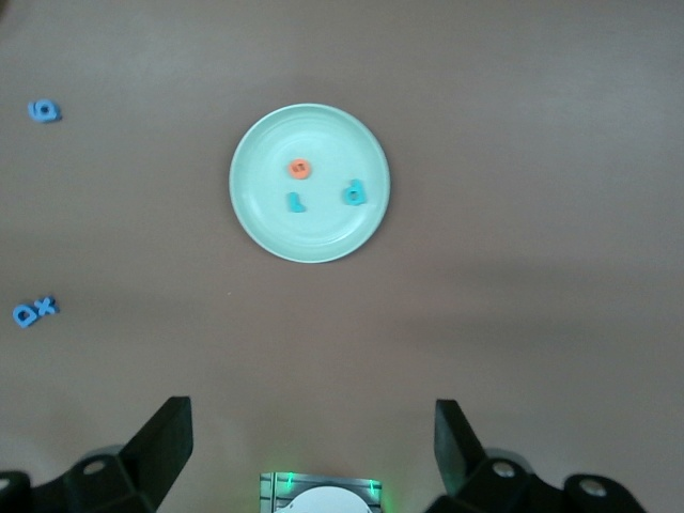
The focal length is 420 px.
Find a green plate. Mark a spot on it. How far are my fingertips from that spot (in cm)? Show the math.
Where the fingertips would meet: pixel (317, 408), depth ~ 16.4 cm
Green plate: pixel (343, 154), depth ~ 52.9 cm
Ahead = object depth - fingertip depth = 52.9 - 16.4 = 36.5 cm
Right of the fingertips ~ 0.9 cm
Down from the fingertips ~ -19.2 cm
Distance = sqrt(ahead**2 + right**2 + down**2) = sqrt(36.5**2 + 0.9**2 + (-19.2)**2) = 41.3 cm
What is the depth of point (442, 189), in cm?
54.3
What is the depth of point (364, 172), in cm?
53.4
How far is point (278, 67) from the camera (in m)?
0.507
